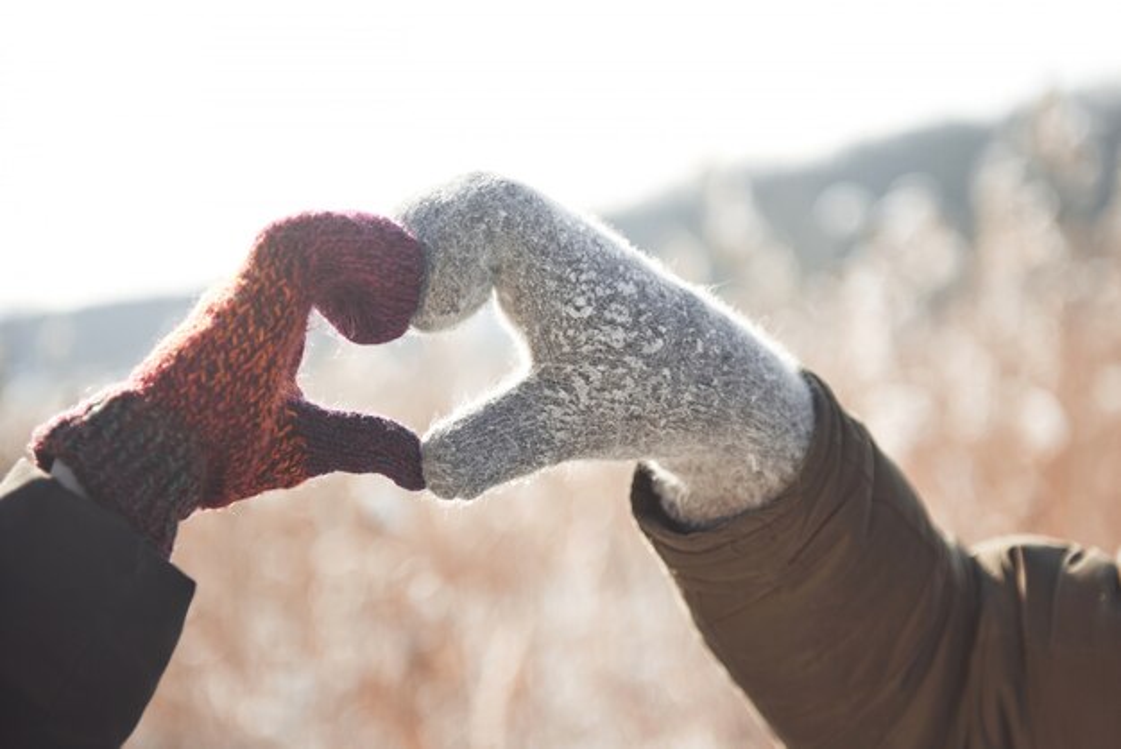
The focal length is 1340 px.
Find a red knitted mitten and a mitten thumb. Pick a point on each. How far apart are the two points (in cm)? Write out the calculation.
Red knitted mitten: at (249, 382), depth ≈ 57.1 cm
Mitten thumb: at (502, 439), depth ≈ 60.7 cm
Gap in the image plane ≈ 10.9 cm
Depth gap = 60.7 - 57.1 = 3.6 cm
Straight-line distance = sqrt(gap in the image plane^2 + depth gap^2) = sqrt(10.9^2 + 3.6^2) = 11.5 cm
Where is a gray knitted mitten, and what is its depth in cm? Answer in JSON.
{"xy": [600, 357], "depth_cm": 61.5}
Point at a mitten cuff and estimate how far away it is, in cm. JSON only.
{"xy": [128, 461], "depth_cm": 54.2}
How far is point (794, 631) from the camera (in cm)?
69.2
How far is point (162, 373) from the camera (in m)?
0.554
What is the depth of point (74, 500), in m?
0.527
